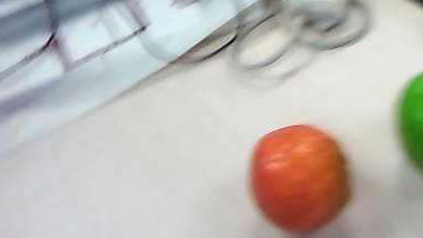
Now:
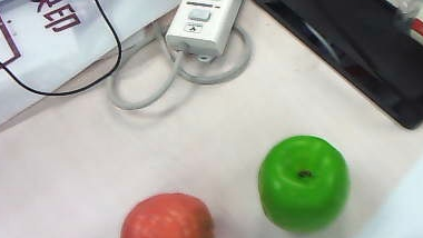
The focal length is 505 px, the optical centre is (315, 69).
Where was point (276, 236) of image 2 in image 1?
[419, 189]
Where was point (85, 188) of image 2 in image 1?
[206, 145]
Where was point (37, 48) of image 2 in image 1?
[162, 21]
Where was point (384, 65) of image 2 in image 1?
out of view
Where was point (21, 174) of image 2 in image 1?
[144, 134]
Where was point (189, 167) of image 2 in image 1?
[314, 124]
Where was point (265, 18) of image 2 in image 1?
out of view
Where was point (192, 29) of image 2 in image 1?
out of view
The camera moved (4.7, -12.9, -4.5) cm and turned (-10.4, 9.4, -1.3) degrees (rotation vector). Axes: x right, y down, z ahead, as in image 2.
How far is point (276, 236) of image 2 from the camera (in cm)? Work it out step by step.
Match in image 1: (419, 189)
Lens distortion: small
Corrected for the turn = (419, 189) rotated by (10.4, -9.4, 1.3) degrees = (331, 95)
Shift in y = 95 - 236 = -141 px
Pixels from centre = 95 - 69 = 26 px
Depth = (focal length × move down - pixels from centre × move ahead) / shift = (505 × (-12.9) - 26 × (-4.5)) / (-141) = (-6514.5 - (-117)) / (-141) = -6397.5 / (-141) = 45.4 cm
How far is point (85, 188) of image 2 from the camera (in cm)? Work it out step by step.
Match in image 1: (206, 145)
Lens distortion: small
Corrected for the turn = (206, 145) rotated by (10.4, -9.4, 1.3) degrees = (116, 51)
Shift in y = 51 - 188 = -137 px
Pixels from centre = 51 - 69 = -18 px
Depth = (focal length × move down - pixels from centre × move ahead) / shift = (505 × (-12.9) - (-18) × (-4.5)) / (-137) = (-6514.5 - 81) / (-137) = -6595.5 / (-137) = 48.1 cm
